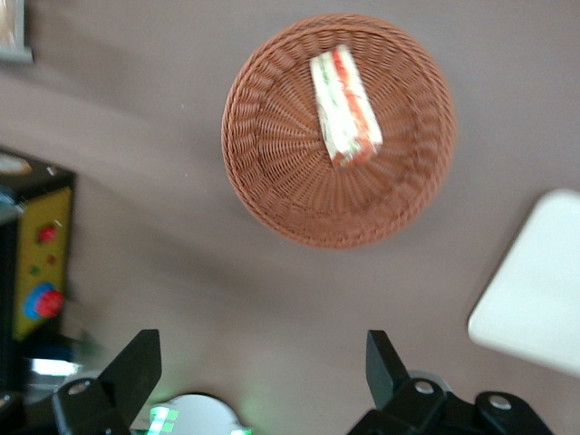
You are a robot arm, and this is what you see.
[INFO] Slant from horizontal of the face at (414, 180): 56°
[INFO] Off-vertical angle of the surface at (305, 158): 89°
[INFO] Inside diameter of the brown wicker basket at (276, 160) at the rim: 275 mm
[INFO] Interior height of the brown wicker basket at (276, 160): 48 mm
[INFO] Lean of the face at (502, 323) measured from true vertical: 89°
